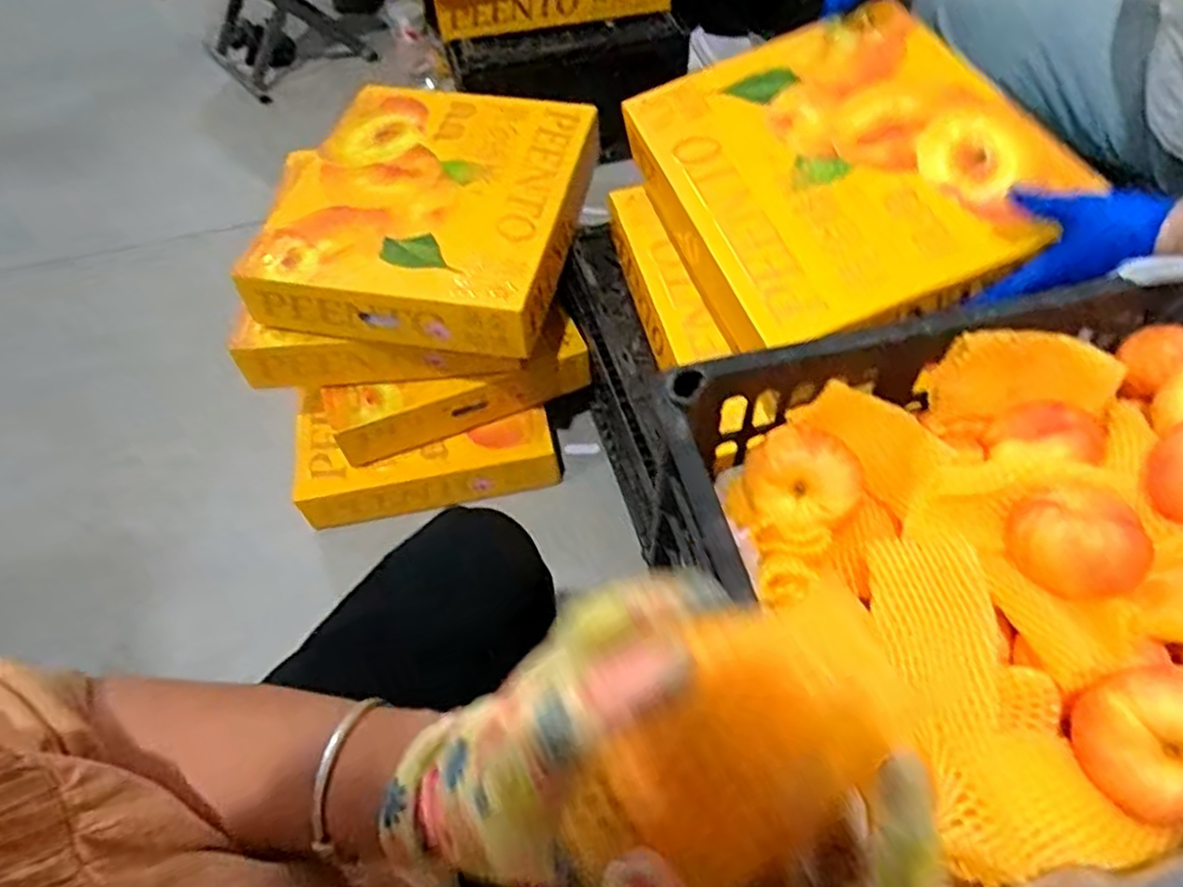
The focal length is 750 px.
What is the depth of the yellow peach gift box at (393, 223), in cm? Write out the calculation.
Edges: (234, 266), (563, 266)
True size ≈ 40.9 cm
Size in pixels = 563 − 234 = 329 px
Distance = focal length × true size ÷ size in pixels = 750 × 40.9 ÷ 329 = 93.2 cm
